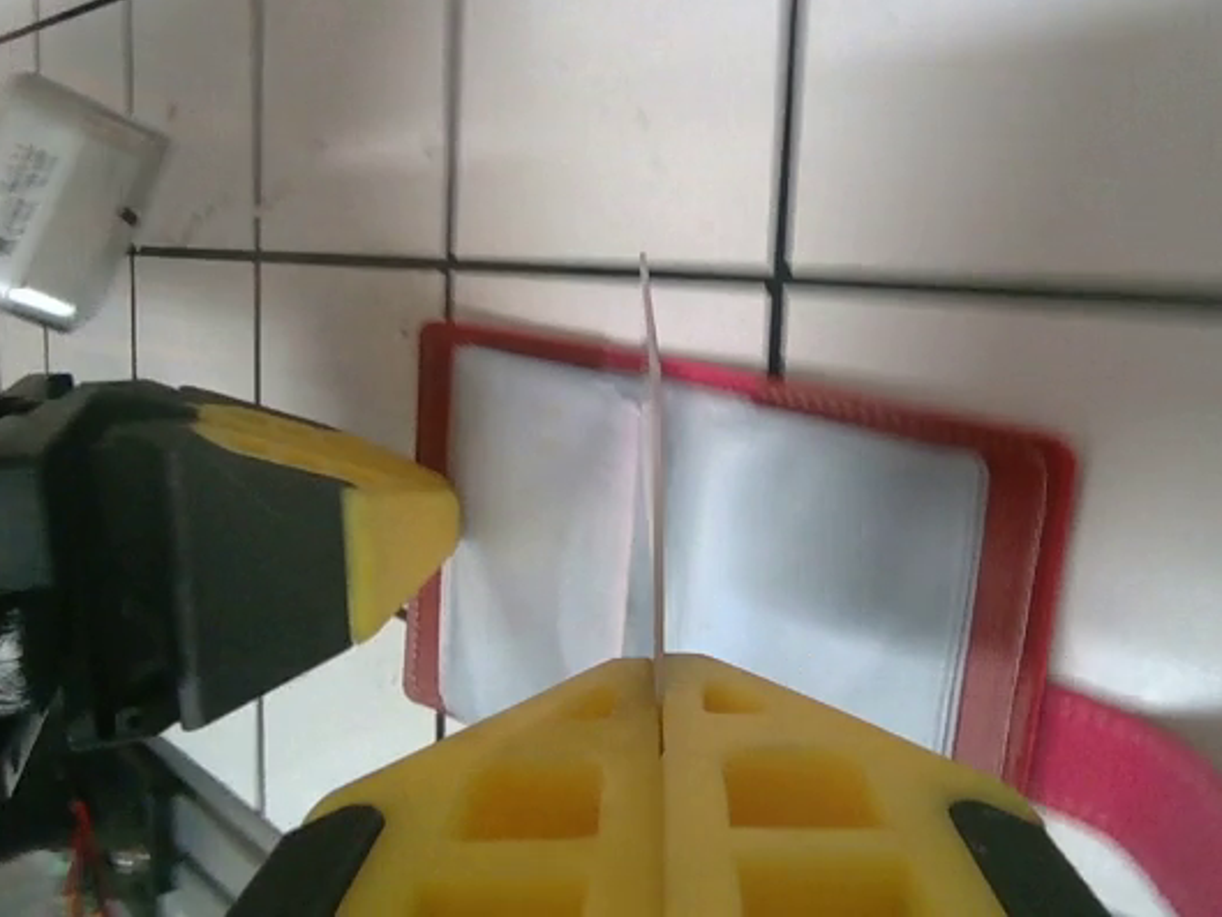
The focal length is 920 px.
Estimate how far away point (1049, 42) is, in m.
0.143
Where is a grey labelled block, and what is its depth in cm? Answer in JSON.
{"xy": [35, 195], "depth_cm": 16.0}
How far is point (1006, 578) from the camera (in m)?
0.148
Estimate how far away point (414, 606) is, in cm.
25.1
